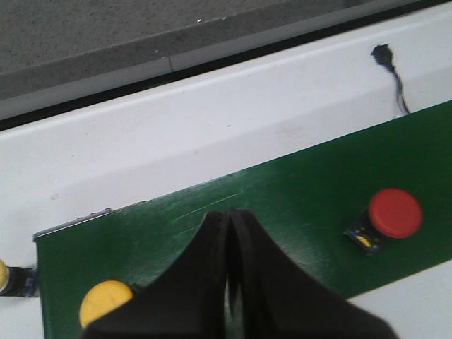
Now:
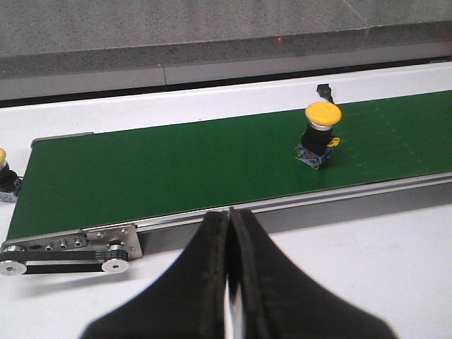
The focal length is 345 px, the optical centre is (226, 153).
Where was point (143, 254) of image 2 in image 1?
out of view
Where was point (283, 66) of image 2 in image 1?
[327, 22]
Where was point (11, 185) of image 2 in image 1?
[24, 288]
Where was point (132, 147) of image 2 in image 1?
[172, 229]
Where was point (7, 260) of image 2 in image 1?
out of view
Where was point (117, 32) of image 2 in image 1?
[93, 16]
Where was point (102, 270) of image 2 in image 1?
out of view
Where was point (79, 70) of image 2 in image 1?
[55, 83]
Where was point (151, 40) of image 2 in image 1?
[148, 27]
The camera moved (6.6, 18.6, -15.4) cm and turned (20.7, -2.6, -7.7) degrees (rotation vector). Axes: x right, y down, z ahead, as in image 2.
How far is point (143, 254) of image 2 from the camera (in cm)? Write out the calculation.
In image 1: out of view, so can't triangulate
Depth: about 41.3 cm
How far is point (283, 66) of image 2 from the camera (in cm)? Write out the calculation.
In image 1: (327, 22)
Lens distortion: small
Without the rotation = (327, 22) rotated by (-20.7, 2.6, 7.7) degrees = (346, 166)
Disparity in y = 166 - 66 = 100 px
Pixels from centre = 166 - 153 = 13 px
Depth = (focal length * move down - pixels from centre * move ahead) / disparity = (345 * 18.6 - 13 * (-15.4)) / 100 = (6417 - (-200.2)) / 100 = 6617.2 / 100 = 66.2 cm
